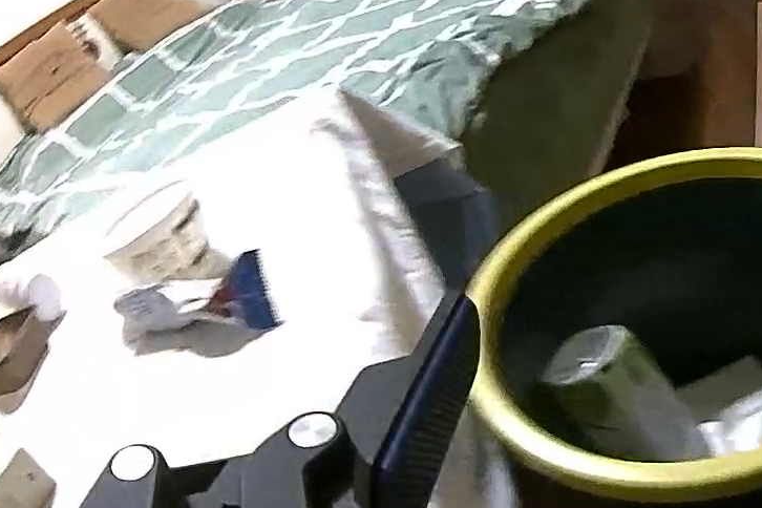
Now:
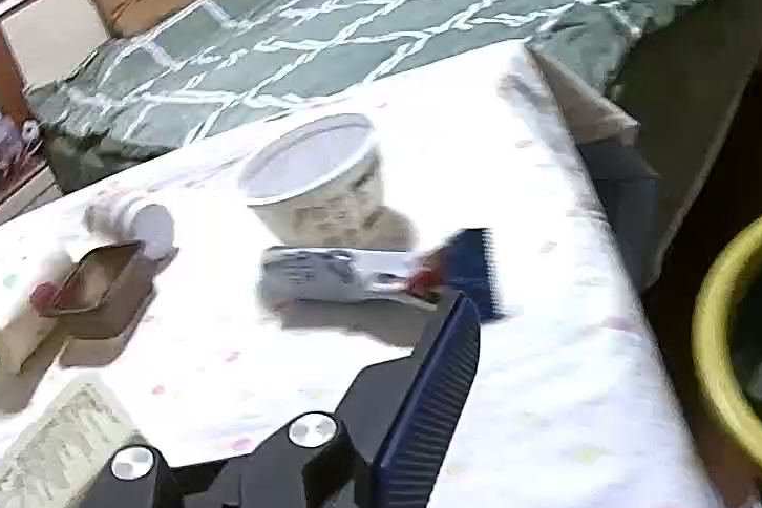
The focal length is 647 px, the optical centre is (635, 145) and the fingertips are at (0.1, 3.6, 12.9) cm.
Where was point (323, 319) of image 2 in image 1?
[162, 345]
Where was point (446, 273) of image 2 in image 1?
[234, 291]
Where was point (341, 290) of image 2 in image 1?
[169, 317]
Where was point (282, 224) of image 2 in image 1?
[127, 270]
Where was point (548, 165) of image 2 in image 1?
[348, 192]
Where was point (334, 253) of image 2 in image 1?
[157, 287]
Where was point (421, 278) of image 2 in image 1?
[216, 297]
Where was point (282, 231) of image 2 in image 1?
[130, 276]
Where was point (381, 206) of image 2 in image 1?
[205, 245]
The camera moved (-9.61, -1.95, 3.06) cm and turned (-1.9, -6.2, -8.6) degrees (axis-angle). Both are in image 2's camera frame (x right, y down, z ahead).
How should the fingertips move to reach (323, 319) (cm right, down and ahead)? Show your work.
In image 1: (162, 345)
Lens distortion: too large to triangulate
Estimated depth ≈ 27.3 cm
Right of the camera ≈ -14.8 cm
Down from the camera ≈ 8.3 cm
Offset = (right, down, depth) - fingertips = (-14.8, 8.3, 27.3) - (0.1, 3.6, 12.9) = (-14.9, 4.7, 14.4) cm
Between the fingers? no
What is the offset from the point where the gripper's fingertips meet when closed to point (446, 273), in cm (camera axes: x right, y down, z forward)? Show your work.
In image 1: (234, 291)
Lens distortion: too large to triangulate
Estimated depth ≈ 25.8 cm
Right of the camera ≈ -7.9 cm
Down from the camera ≈ 5.3 cm
Offset = (right, down, depth) - fingertips = (-7.9, 5.3, 25.8) - (0.1, 3.6, 12.9) = (-8.0, 1.7, 12.9) cm
Between the fingers? no
